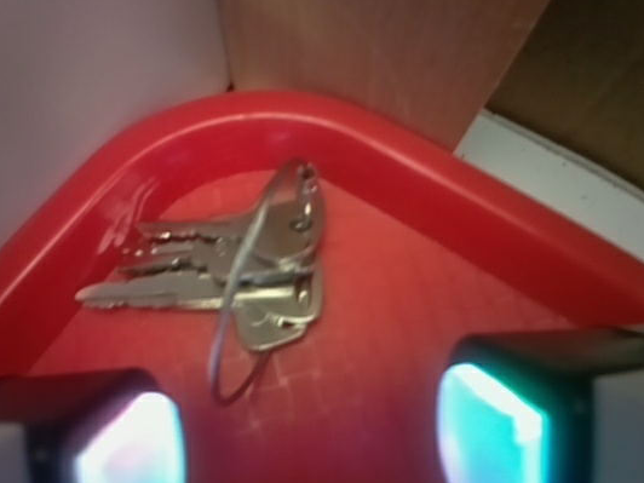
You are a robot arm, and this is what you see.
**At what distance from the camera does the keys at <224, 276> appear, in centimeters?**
9.3 cm

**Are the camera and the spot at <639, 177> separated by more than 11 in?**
no

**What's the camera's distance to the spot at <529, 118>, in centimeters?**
13.4 cm

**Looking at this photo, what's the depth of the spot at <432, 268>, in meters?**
0.108 m

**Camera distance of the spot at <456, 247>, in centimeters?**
10.9 cm

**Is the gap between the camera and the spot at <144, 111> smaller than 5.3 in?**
yes

